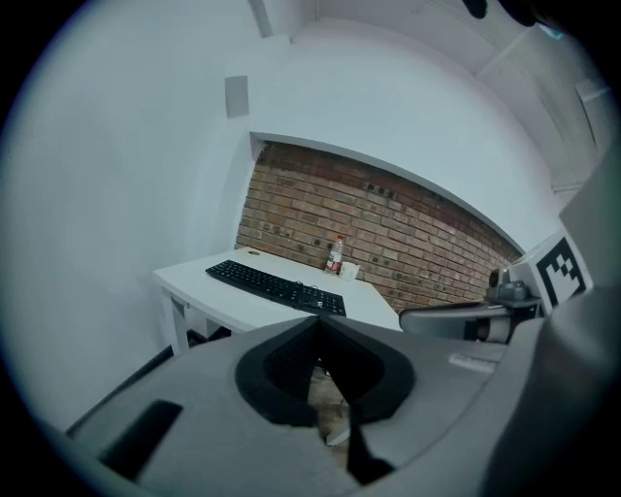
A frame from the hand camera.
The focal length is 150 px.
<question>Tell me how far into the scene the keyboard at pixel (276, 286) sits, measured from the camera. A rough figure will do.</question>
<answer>About 43 centimeters</answer>
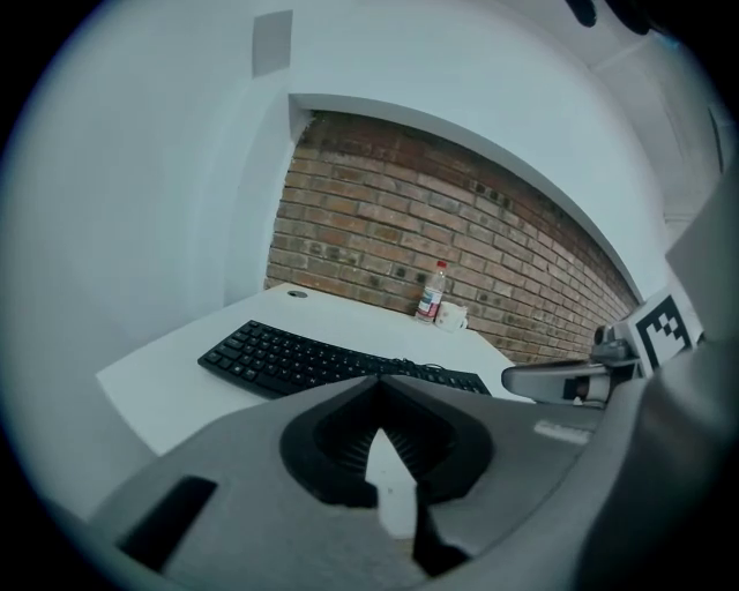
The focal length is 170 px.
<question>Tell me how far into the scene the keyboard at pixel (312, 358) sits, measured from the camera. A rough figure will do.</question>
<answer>About 23 centimeters</answer>
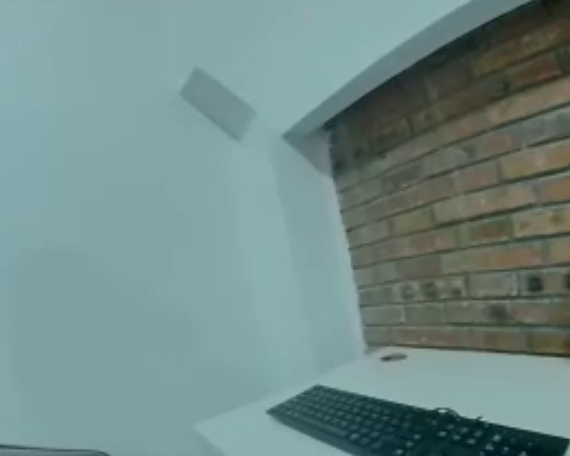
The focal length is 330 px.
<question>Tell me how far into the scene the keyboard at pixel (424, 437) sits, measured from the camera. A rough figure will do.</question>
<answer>About 32 centimeters</answer>
